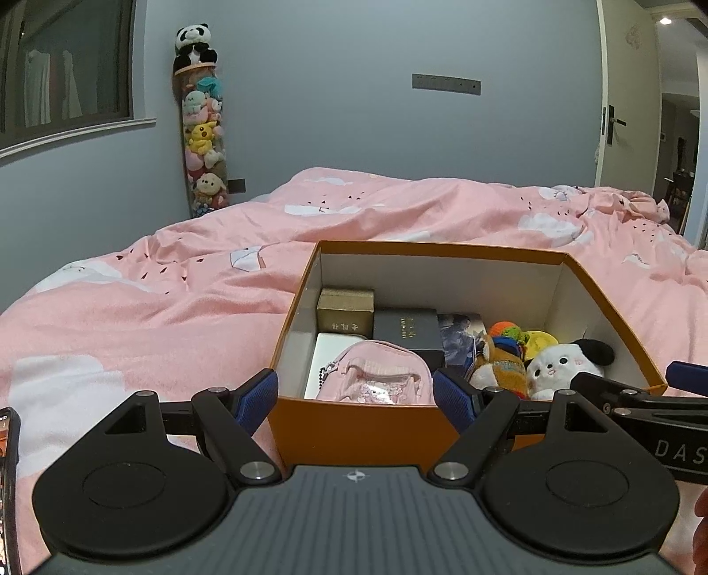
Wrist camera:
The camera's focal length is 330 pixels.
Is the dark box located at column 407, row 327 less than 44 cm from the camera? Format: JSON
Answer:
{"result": true}
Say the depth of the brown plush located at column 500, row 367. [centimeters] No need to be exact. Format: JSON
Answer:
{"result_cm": 25}
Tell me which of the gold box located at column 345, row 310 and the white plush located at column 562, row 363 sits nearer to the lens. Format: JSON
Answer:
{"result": "white plush"}
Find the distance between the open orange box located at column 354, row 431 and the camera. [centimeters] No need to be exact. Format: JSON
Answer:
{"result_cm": 18}
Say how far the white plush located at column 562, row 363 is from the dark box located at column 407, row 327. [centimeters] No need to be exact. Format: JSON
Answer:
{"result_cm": 16}
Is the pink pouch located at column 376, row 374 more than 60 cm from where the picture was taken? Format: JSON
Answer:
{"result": false}
